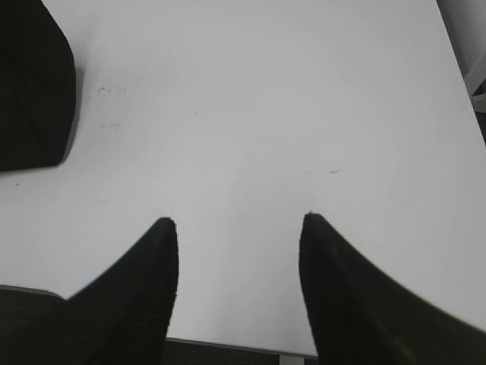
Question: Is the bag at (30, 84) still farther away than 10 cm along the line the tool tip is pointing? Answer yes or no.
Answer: Yes.

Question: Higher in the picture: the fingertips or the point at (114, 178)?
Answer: In the picture, the point at (114, 178) appears higher than the fingertips.

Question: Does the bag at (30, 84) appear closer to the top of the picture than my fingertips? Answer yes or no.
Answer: Yes.

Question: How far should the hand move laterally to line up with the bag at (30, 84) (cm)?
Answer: 17.3 cm to the left.

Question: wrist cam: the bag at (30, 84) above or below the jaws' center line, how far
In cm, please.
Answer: Jog 0.6 cm up.

